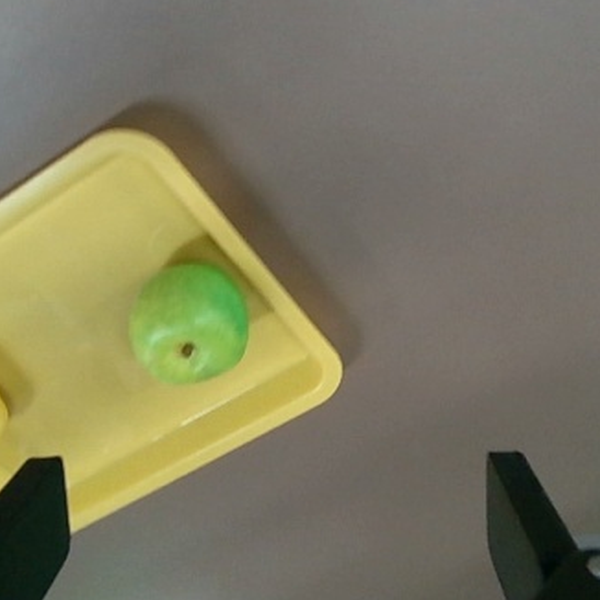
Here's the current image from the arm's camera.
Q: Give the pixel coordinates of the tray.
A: (63,262)
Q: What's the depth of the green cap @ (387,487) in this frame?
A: I can't tell, because I don't see any green cap.
